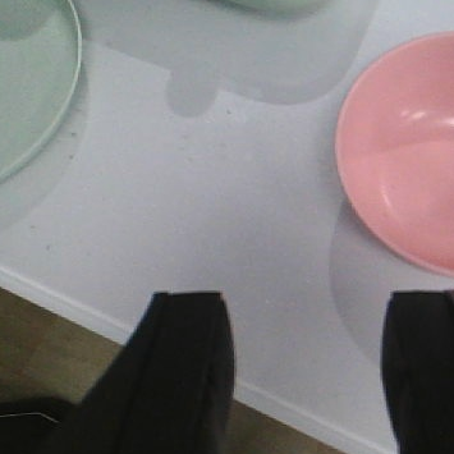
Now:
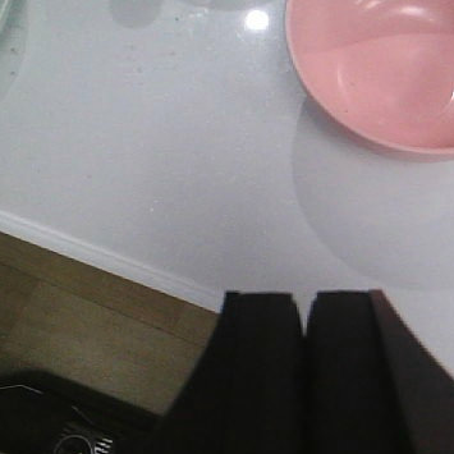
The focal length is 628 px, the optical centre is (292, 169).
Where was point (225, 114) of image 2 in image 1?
[269, 208]
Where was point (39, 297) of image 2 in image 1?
[62, 324]
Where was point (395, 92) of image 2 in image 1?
[435, 200]
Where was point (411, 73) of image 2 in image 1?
[451, 182]
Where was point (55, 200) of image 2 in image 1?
[103, 285]
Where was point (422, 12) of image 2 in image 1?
out of view
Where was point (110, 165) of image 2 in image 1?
[156, 253]
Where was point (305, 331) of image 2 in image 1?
on the gripper
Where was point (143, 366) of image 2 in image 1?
hidden
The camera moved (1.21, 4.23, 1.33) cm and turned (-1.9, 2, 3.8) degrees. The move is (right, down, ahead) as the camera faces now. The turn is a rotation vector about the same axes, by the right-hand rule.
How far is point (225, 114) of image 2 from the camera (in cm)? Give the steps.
Same point in image 1: (269, 208)
Lens distortion: small
With the camera's turn undone = (269, 208) rotated by (1.9, -2, -3.8) degrees = (249, 189)
Parallax in y = 189 − 114 = 75 px
Pixels from centre = 189 − 169 = 20 px
Depth = (focal length × move down − pixels from centre × move ahead) / parallax = (628 × 4.23 − 20 × 1.33) / 75 = (2656.44 − 26.6) / 75 = 2629.84 / 75 = 35.1 cm
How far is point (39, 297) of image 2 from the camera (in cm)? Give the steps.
Same point in image 1: (62, 324)
Lens distortion: small
With the camera's turn undone = (62, 324) rotated by (1.9, -2, -3.8) degrees = (49, 320)
Parallax in y = 320 − 297 = 23 px
Pixels from centre = 320 − 169 = 151 px
Depth = (focal length × move down − pixels from centre × move ahead) / parallax = (628 × 4.23 − 151 × 1.33) / 23 = (2656.44 − 200.83) / 23 = 2455.61 / 23 = 106.8 cm
